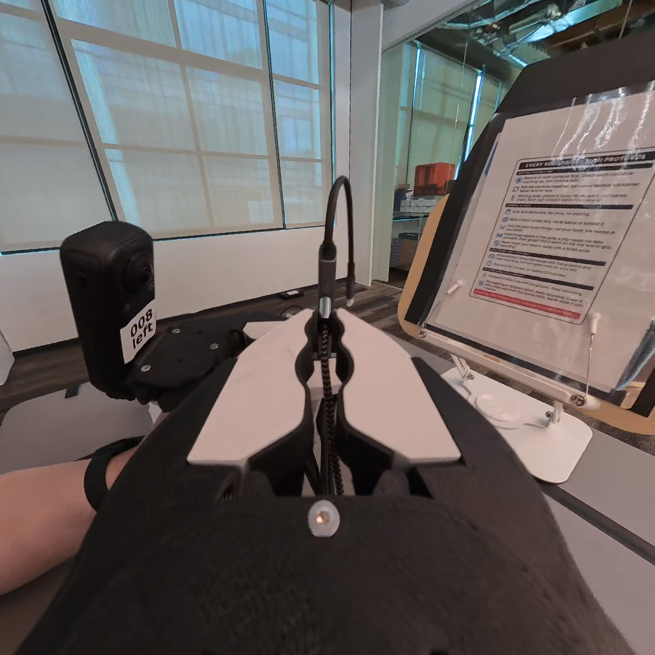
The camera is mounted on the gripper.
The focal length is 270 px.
Input: dist point (557, 407) to point (111, 102)? (in feet) Round it.
Output: roughly 10ft
Input: depth of point (446, 182)
(in feet) Round it.
Output: Estimated at 12ft.
Input: Give me the depth of point (492, 13). (in feet) Round it.
Output: Looks like 9ft.
Input: What's the distance between point (492, 13) and point (195, 446)? (in feet) Round it.
Output: Around 14ft.
Input: Could you check which is nearer to the camera, point (195, 446) or point (111, 102)?
Output: Closer: point (195, 446)
Input: Estimate how far from the lens point (135, 198) is. (in feet) Round it.
Output: Roughly 7ft from the viewpoint.
Input: Which of point (557, 407) and point (57, 168) is the camera farther from?
Output: Point (57, 168) is more distant.
Input: I want to know how far point (446, 182) is from point (57, 168). (in feet) Round it.
Output: It comes to 13ft.
